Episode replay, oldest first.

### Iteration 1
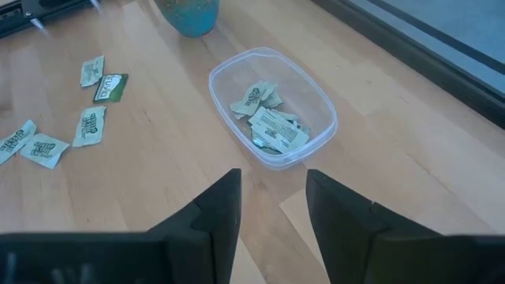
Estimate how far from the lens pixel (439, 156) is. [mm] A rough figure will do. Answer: ~258 mm
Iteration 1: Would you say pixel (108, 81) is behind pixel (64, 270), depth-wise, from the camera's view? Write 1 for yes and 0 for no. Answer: 1

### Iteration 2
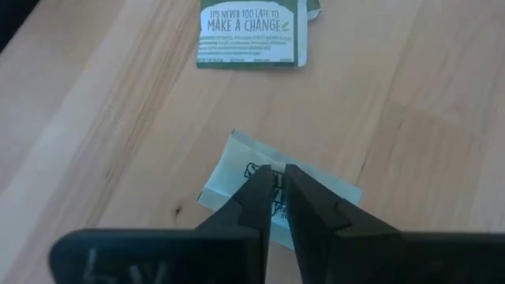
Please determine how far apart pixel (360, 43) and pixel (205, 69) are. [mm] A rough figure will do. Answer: ~62 mm
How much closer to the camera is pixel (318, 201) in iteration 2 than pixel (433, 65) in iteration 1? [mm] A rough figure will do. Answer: 227 mm
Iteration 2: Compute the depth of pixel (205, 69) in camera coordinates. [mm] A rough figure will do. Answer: ~100 mm
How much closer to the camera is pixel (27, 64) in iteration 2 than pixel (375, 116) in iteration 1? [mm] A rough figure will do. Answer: 191 mm
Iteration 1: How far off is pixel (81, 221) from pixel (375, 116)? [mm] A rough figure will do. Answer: ~339 mm
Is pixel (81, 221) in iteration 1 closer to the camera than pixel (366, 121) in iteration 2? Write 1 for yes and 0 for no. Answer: 0
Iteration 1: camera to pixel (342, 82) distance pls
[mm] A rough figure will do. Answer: ~325 mm
